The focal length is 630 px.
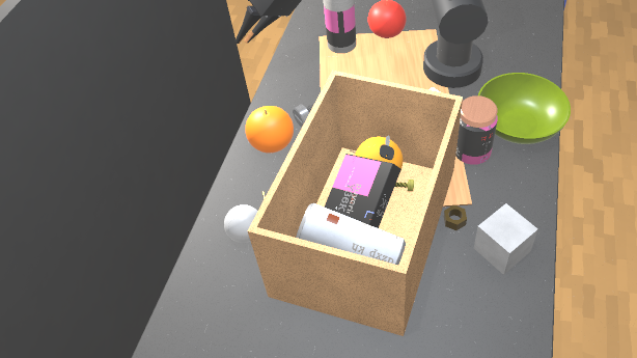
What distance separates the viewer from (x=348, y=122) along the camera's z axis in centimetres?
101.5

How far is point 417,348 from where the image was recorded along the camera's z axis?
84.9 centimetres

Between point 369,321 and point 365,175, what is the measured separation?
198 mm

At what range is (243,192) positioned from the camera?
3.405ft

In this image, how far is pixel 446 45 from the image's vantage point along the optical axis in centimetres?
109.3

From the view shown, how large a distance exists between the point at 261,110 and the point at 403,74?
0.962 feet

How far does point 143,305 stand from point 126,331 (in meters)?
0.072

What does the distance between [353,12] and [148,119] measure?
463 millimetres

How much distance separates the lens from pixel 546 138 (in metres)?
0.998

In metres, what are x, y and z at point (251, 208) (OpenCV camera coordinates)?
(-0.099, 0.043, 0.957)

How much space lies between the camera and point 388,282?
756 millimetres

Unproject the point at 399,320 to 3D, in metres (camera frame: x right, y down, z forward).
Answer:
(0.106, 0.184, 0.823)

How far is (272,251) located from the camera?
0.800 m

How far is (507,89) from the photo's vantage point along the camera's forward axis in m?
1.098

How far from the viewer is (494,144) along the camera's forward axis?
105.3 centimetres

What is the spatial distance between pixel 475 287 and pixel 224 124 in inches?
37.75

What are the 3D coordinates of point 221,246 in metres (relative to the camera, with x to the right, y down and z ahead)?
(-0.146, 0.102, 0.978)
